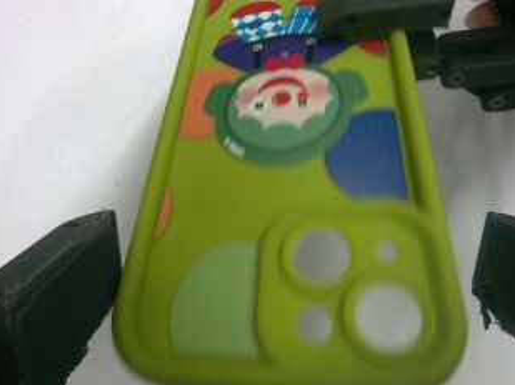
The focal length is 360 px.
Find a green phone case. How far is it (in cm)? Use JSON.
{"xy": [290, 242], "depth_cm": 9.6}
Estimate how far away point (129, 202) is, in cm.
18.6
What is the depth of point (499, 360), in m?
0.163
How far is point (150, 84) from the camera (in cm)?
21.8
